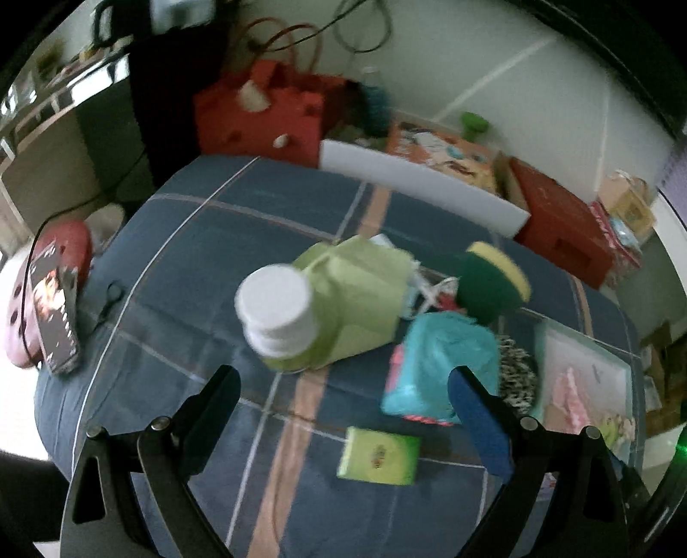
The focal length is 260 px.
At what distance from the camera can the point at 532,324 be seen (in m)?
0.31

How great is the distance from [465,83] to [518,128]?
0.19 meters

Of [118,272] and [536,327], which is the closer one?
[118,272]

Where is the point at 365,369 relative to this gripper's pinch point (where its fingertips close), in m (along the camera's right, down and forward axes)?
(0.023, 0.039, 0.122)

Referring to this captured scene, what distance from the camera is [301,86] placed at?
0.36 meters

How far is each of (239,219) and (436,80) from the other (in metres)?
0.59

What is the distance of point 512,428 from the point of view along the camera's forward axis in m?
0.06

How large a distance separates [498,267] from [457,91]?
1.901 feet

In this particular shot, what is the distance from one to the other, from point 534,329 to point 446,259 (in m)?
0.17

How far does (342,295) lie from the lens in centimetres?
28.3

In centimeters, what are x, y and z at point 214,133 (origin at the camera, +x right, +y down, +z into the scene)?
(-26.9, -34.0, 43.4)

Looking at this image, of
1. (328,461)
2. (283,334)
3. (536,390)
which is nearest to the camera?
(283,334)

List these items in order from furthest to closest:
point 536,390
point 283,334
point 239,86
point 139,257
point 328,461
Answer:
point 239,86 > point 139,257 > point 536,390 > point 328,461 > point 283,334

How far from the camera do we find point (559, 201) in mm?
464

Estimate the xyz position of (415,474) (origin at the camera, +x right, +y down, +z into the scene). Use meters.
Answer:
(0.068, 0.169, 0.199)

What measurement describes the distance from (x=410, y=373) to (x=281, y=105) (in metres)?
0.47

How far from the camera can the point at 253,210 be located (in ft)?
1.10

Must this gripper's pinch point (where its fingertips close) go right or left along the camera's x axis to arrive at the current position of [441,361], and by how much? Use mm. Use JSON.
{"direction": "right", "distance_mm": 70}

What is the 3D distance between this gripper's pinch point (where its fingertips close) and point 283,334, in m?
0.06

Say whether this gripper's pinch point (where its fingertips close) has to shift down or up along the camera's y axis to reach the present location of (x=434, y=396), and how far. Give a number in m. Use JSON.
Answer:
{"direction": "down", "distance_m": 0.035}

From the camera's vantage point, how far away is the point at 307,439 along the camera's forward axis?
0.689 feet

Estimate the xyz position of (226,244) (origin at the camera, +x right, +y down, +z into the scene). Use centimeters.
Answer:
(-14.4, -6.2, 30.0)

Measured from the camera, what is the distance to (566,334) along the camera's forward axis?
0.28 meters

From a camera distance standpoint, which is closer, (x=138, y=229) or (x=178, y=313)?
(x=178, y=313)

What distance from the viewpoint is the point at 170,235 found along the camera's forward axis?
296 millimetres

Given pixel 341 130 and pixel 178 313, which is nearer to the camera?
pixel 178 313

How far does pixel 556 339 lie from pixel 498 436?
349 mm
